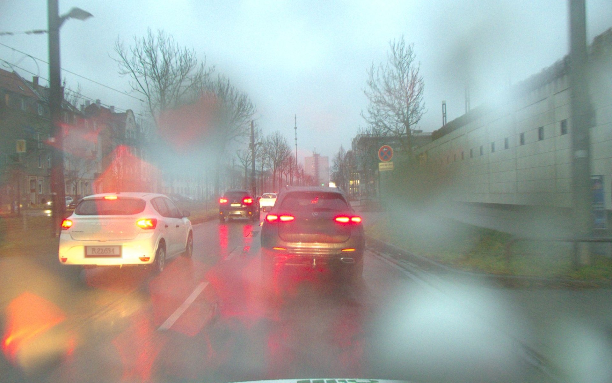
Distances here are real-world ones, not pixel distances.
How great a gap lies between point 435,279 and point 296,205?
2705 mm

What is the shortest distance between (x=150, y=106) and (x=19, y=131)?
293 inches

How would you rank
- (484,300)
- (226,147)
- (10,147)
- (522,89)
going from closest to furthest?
(484,300)
(10,147)
(522,89)
(226,147)

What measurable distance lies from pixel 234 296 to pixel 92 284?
7.89ft

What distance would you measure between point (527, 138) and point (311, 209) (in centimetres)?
2159

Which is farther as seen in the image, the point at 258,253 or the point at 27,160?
the point at 27,160

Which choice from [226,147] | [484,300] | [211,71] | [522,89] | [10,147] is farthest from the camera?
[226,147]

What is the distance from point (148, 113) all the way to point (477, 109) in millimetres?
23825

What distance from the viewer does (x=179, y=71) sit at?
25.6 meters

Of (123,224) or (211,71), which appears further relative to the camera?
(211,71)

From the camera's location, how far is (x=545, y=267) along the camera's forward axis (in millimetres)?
8192

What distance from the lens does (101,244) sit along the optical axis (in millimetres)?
8414

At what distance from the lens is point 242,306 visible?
8.06 meters

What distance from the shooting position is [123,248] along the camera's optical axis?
8520mm

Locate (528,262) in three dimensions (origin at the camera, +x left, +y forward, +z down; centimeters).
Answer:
(-353, 837, 115)

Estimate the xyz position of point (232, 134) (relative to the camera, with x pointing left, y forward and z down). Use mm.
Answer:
(5720, 37485, -3747)

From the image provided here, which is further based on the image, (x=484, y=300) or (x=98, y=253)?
(x=98, y=253)

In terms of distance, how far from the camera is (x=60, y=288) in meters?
8.44

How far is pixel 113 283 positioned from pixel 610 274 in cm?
769

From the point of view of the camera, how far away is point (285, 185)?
28.0 ft

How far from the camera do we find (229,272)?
26.7ft

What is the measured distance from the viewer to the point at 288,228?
8345 millimetres

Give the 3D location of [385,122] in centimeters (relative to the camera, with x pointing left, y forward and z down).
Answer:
(-282, 1947, -238)
